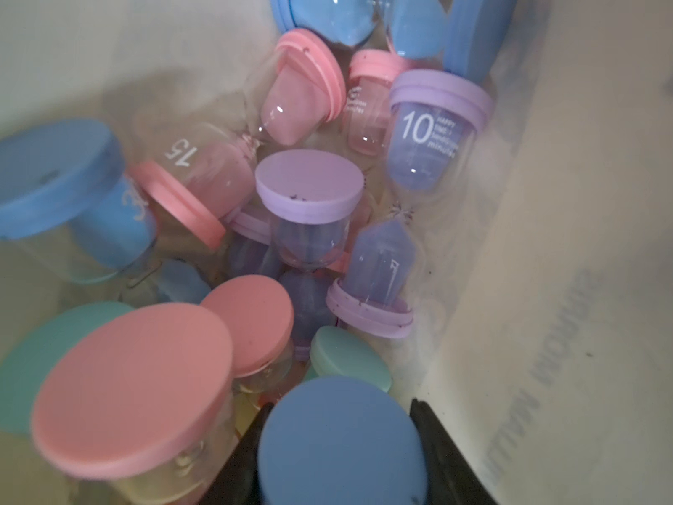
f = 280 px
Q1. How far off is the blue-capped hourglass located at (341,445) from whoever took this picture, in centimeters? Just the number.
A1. 6.9

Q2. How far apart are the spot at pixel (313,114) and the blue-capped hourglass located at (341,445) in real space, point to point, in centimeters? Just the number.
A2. 11.3

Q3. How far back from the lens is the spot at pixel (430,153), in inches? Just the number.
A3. 4.1

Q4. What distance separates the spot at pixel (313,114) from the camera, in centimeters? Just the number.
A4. 12.2

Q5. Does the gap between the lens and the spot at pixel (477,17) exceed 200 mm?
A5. no

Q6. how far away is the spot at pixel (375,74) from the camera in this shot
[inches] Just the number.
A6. 4.4

